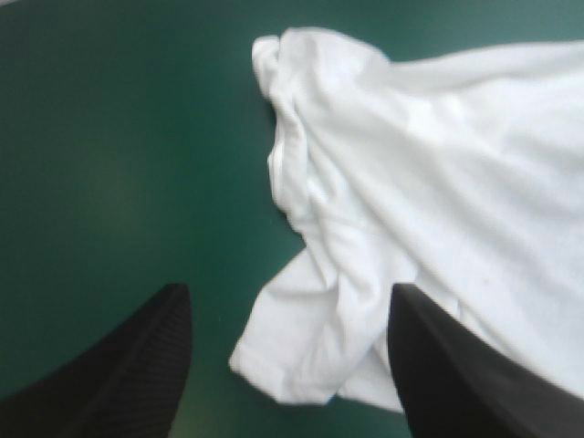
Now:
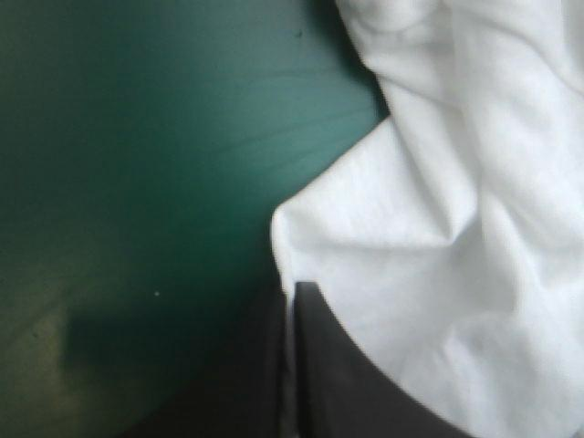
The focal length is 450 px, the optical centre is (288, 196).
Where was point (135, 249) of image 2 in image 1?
[212, 302]
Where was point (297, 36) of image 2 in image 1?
[272, 219]
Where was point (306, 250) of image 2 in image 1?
[276, 300]
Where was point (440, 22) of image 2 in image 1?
[320, 210]
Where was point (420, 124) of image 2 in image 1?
[319, 248]
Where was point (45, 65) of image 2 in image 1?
[184, 238]
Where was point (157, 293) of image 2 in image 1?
[220, 319]
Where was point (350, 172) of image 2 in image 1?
[293, 269]
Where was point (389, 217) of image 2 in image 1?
[308, 285]
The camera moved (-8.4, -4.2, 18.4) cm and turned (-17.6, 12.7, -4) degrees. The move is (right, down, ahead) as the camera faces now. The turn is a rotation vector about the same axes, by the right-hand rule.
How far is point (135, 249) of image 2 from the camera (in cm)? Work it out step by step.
Same point in image 1: (212, 302)
Lens distortion: small
Corrected for the turn = (212, 302) rotated by (17.6, -12.7, 4) degrees = (103, 154)
Parallax in y = 154 - 249 = -95 px
Pixels from centre = 154 - 196 = -42 px
Depth = (focal length * move down - pixels from centre * move ahead) / parallax = (450 * (-4.2) - (-42) * 18.4) / (-95) = (-1890 - (-772.8)) / (-95) = -1117.2 / (-95) = 11.8 cm
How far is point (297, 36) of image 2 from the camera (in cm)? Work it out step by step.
Same point in image 1: (272, 219)
Lens distortion: small
Corrected for the turn = (272, 219) rotated by (17.6, -12.7, 4) degrees = (170, 71)
Parallax in x = 170 - 297 = -127 px
Pixels from centre = 170 - 288 = -118 px
Depth = (focal length * move right - pixels from centre * move ahead) / parallax = (450 * (-8.4) - (-118) * 18.4) / (-127) = (-3780 - (-2171.2)) / (-127) = -1608.8 / (-127) = 12.7 cm
